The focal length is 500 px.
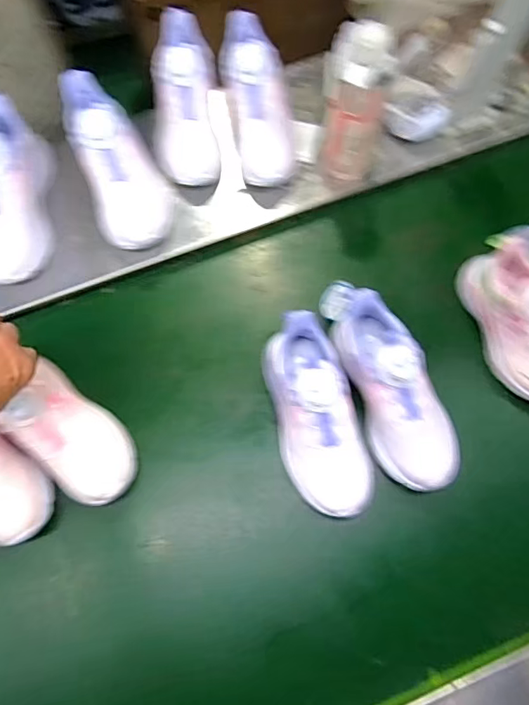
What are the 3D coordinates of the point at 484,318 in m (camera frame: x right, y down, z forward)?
(0.270, -0.042, 0.616)

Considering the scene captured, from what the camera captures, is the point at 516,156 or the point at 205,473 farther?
the point at 516,156

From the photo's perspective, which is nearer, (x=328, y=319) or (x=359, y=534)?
(x=359, y=534)

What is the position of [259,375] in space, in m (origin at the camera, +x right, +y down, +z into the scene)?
(-0.007, 0.028, 0.612)

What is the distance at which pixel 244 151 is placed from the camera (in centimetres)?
64.1

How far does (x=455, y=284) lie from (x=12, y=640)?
670 mm

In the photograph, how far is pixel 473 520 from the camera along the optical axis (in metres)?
0.566

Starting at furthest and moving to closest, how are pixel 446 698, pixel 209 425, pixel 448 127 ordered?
pixel 448 127 > pixel 209 425 > pixel 446 698

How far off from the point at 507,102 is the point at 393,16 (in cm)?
32.2

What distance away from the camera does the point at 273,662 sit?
0.530 metres

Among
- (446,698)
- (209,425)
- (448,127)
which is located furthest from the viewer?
(448,127)

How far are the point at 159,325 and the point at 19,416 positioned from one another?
0.685ft

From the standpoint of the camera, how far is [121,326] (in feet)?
2.143

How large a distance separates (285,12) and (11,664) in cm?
149.6

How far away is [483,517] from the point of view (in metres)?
0.566

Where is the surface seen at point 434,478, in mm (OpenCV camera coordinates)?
(184, 137, 543)

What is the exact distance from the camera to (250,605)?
0.546m

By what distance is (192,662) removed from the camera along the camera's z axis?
53.1cm

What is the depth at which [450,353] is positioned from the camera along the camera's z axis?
633 mm

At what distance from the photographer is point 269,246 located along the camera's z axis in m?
0.676

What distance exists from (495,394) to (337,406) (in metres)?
0.220

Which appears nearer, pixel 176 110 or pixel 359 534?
pixel 359 534

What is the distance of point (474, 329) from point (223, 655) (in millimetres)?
481
